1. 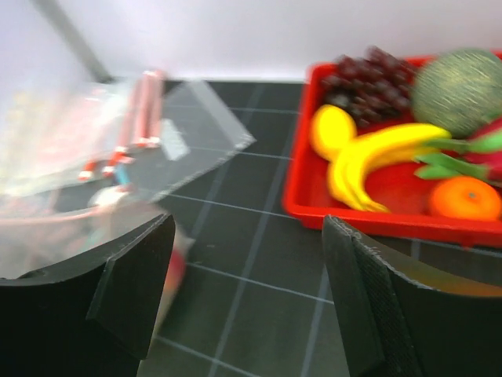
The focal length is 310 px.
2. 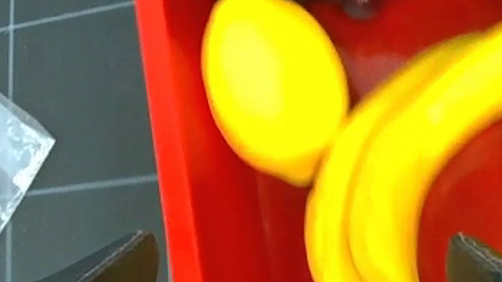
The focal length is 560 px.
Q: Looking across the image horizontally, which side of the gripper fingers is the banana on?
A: Right.
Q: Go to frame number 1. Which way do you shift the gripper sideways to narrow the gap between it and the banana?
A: Right.
